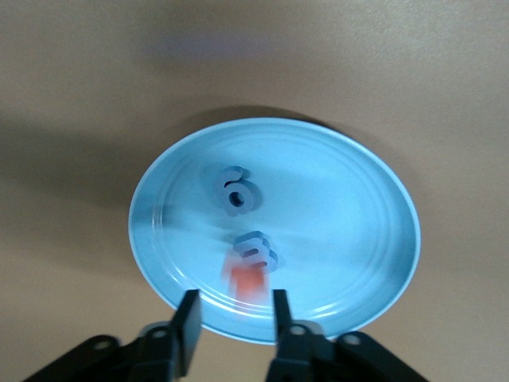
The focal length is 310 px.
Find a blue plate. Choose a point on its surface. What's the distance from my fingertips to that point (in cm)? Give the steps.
Where the fingertips would meet: pixel (235, 304), depth ≈ 16.4 cm
Blue plate: pixel (335, 214), depth ≈ 21.1 cm
Forward = object depth - fingertip depth = 21.1 - 16.4 = 4.7 cm
Right of the fingertips ≈ 6.5 cm
Down from the fingertips ≈ -4.4 cm
Straight-line distance = √(forward² + right² + down²) = √(4.7² + 6.5² + (-4.4)²) = 9.1 cm
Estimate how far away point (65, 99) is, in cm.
19.6
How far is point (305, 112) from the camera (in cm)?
18.3
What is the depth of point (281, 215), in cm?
21.7
